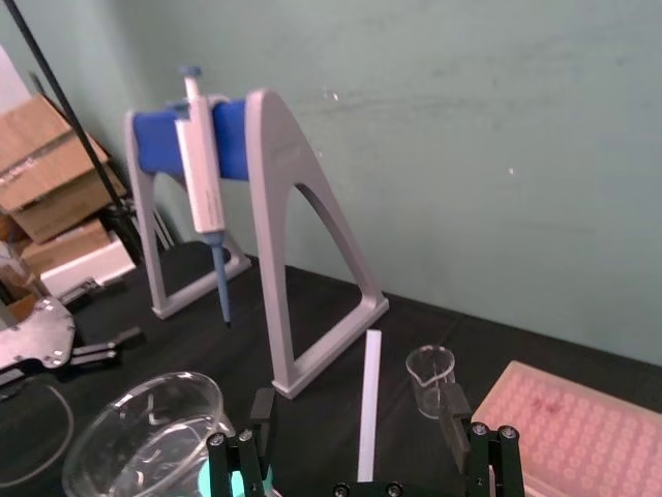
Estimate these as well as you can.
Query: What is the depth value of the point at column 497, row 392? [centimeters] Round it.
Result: approx. 29 centimetres
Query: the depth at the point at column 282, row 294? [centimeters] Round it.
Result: approx. 37 centimetres
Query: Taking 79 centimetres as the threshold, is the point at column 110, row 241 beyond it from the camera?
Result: yes
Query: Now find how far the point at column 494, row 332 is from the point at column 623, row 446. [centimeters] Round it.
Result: approx. 18 centimetres
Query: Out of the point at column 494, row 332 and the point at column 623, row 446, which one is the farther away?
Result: the point at column 494, row 332
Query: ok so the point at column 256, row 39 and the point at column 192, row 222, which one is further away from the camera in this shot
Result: the point at column 192, row 222
